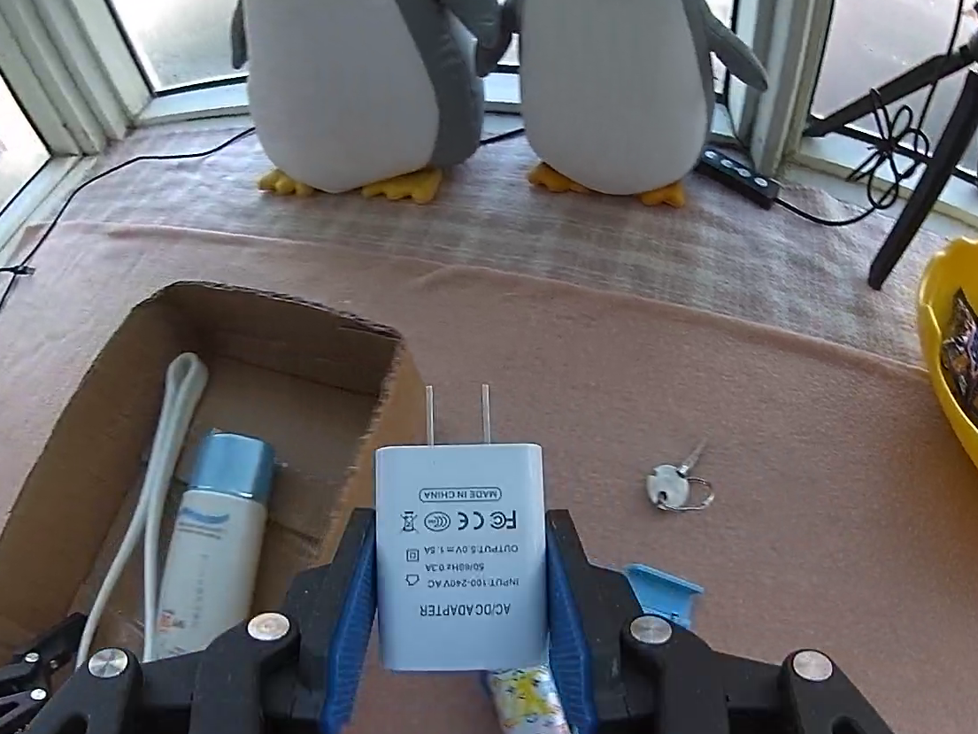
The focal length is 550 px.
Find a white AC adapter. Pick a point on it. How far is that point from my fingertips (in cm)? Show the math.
Where the fingertips would meet: at (463, 535), depth ~ 12.9 cm
White AC adapter: at (458, 549), depth ~ 10.3 cm
Forward = object depth - fingertip depth = 10.3 - 12.9 = -2.6 cm
Right of the fingertips ~ -0.1 cm
Down from the fingertips ~ -0.4 cm
Straight-line distance = sqrt(forward**2 + right**2 + down**2) = sqrt((-2.6)**2 + (-0.1)**2 + (-0.4)**2) = 2.6 cm
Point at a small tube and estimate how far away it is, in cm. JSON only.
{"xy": [532, 722], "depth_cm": 17.0}
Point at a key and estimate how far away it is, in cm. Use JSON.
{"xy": [673, 482], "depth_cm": 23.0}
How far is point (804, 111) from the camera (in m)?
0.297
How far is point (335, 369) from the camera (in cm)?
26.8
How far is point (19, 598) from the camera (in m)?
0.203
